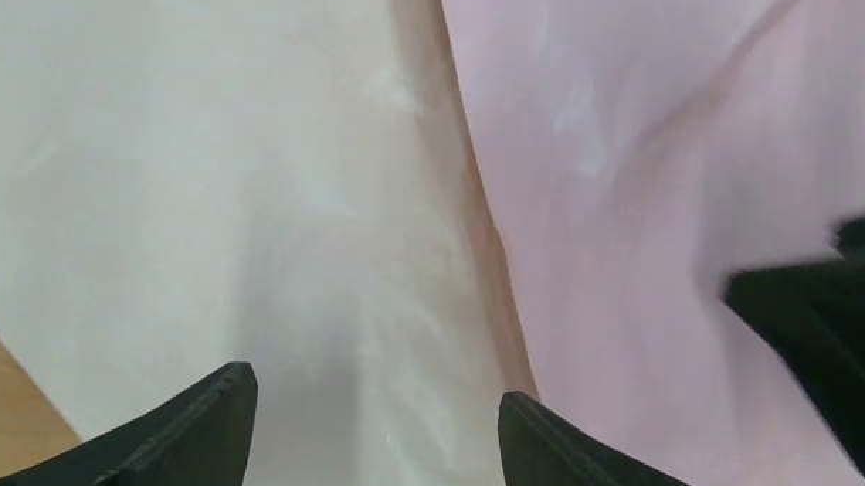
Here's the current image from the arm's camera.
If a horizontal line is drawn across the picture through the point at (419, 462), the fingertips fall above it.
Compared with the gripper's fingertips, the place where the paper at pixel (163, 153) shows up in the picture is higher.
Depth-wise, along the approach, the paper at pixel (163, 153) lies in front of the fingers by 5 inches.
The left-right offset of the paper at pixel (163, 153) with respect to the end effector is 3 inches to the left.
